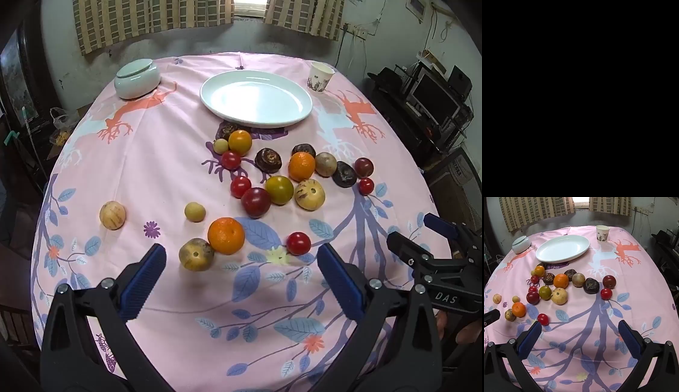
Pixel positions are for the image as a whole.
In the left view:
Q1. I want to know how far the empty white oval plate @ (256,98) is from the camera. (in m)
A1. Roughly 0.407 m from the viewpoint.

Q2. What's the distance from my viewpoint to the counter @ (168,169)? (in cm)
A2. The camera is 29.1 cm from the counter @ (168,169).

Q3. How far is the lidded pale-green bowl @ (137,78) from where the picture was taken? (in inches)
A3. 14.2 in from the camera.

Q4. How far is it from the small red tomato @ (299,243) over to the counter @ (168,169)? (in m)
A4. Straight line: 0.229 m.

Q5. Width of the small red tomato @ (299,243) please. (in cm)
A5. Somewhere near 3.2 cm.

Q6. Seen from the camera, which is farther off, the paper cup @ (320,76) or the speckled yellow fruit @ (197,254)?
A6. The paper cup lies farther out.

